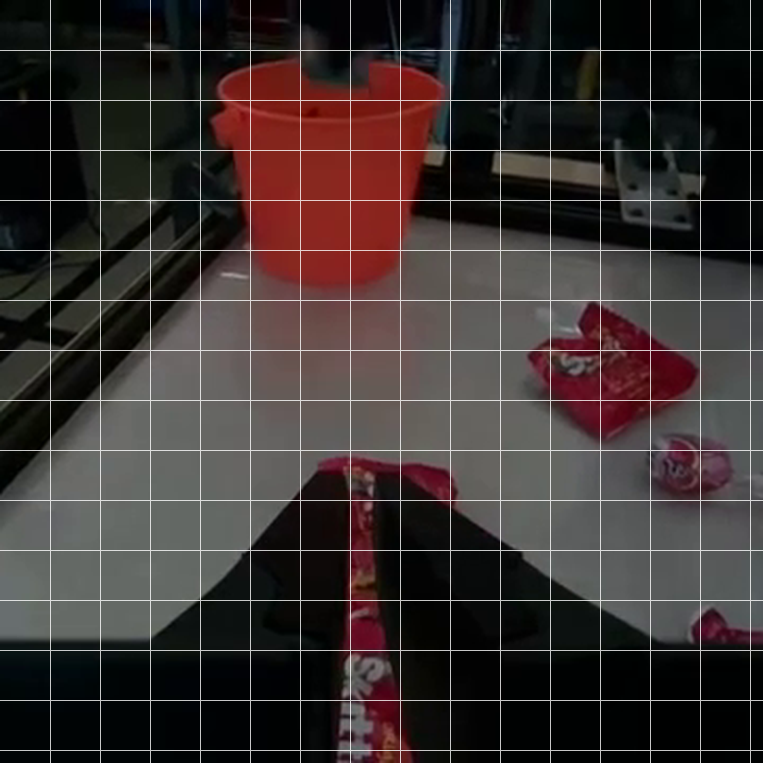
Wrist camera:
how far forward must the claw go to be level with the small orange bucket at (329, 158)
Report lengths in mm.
334
